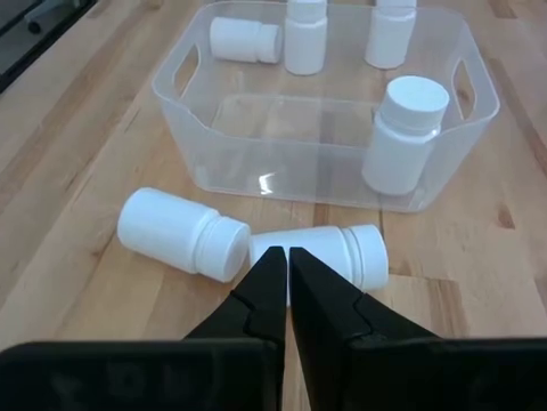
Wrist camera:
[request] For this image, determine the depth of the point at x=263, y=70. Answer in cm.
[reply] 37.5 cm.
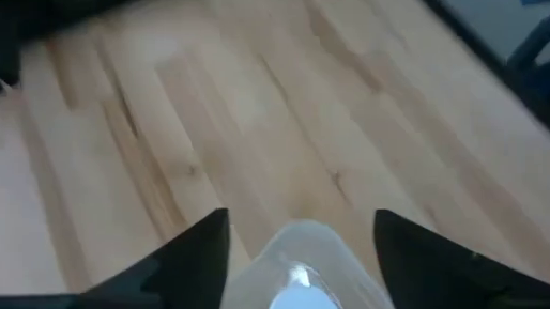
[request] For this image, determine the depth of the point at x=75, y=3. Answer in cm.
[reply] 34.3 cm.
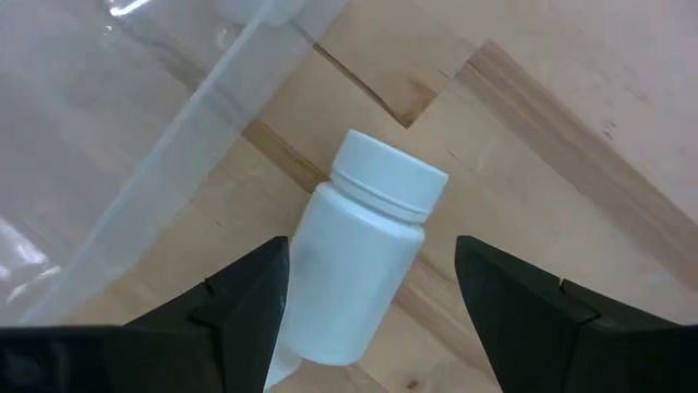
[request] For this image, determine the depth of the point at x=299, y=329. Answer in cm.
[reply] 11.0 cm.
